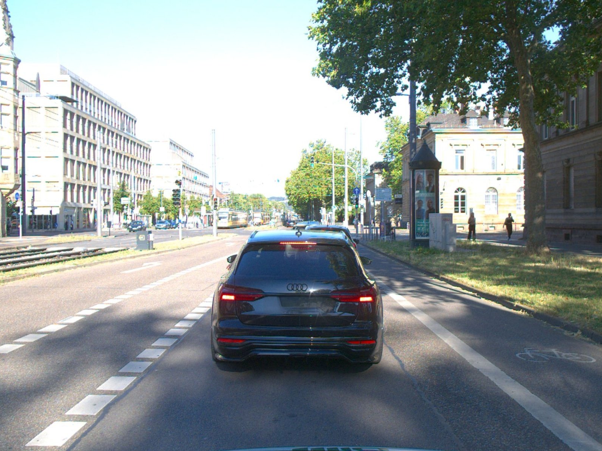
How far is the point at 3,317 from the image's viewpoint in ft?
31.1

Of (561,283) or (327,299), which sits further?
(561,283)

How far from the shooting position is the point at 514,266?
17.7 meters

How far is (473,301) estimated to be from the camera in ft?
40.1

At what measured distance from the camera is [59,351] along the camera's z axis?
23.8 feet

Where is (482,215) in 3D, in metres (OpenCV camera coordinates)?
(19.46, -1.05, 64.69)

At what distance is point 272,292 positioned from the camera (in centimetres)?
597

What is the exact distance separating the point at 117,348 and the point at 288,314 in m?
2.67

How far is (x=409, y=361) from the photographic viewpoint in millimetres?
6921

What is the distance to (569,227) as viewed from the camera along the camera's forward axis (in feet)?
102

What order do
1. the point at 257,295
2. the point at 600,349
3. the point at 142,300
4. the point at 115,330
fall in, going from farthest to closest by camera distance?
1. the point at 142,300
2. the point at 115,330
3. the point at 600,349
4. the point at 257,295

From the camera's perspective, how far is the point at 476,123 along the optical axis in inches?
2564

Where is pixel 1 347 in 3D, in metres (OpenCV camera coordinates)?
(-3.58, 1.39, 7.32)

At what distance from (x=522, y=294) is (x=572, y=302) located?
4.20 ft

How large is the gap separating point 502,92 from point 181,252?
15.7 meters

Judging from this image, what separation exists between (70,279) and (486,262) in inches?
494

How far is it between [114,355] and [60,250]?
2676 centimetres

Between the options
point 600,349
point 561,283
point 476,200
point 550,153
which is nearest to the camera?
point 600,349

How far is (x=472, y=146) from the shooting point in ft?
212

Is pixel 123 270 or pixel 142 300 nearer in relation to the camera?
pixel 142 300

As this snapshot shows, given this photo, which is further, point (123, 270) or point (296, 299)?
point (123, 270)

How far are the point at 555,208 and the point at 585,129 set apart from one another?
5.37m

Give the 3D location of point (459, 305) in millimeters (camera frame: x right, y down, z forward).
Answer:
(3017, 1458, 11552)
